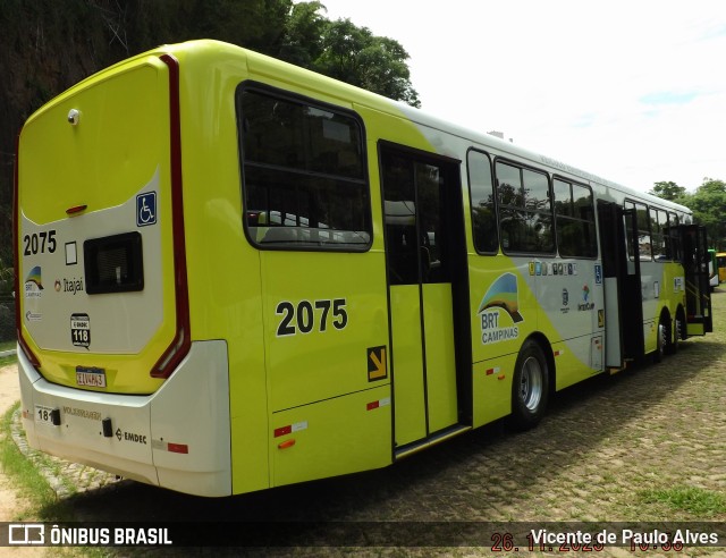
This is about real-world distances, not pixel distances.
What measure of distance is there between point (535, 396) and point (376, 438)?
3.11 metres

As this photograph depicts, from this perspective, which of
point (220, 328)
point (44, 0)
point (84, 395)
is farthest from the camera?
point (44, 0)

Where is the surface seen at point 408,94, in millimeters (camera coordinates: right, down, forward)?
(2630, -10551, 33312)

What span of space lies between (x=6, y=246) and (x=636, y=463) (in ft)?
66.2

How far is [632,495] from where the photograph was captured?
460cm

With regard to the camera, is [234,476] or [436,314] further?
[436,314]

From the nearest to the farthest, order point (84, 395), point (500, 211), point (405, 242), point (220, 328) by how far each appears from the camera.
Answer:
point (220, 328) < point (84, 395) < point (405, 242) < point (500, 211)

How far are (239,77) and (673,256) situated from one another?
11.0m

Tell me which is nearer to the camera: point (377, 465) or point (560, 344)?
point (377, 465)

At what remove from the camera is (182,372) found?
3.35 metres

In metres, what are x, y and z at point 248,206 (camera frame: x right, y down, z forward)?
(-0.70, -0.44, 3.55)

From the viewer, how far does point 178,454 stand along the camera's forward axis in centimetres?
335

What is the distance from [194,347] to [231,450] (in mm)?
632

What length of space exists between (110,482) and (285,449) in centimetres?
259

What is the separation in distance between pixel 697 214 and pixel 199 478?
72.9 m

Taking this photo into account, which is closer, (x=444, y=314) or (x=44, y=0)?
(x=444, y=314)

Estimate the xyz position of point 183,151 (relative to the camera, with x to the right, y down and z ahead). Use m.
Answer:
(-1.04, -0.74, 3.36)

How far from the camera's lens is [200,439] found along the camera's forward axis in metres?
3.28

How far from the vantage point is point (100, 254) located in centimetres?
394

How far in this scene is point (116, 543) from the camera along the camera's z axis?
4.03 metres

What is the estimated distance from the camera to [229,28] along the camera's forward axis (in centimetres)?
2442

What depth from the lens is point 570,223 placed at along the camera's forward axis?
770 centimetres

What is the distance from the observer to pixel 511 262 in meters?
6.27
